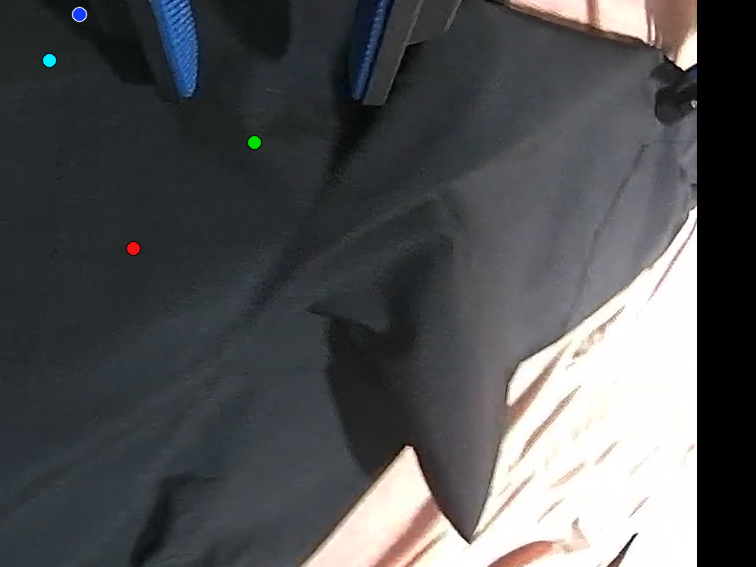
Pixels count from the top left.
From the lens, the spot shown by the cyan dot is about 9.7 cm away.
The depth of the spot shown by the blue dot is 9.6 cm.
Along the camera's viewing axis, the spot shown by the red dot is 12.8 cm out.
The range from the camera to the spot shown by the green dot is 13.4 cm.
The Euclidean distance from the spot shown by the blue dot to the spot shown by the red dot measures 5.4 cm.
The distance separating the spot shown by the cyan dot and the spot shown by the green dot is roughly 5.2 cm.
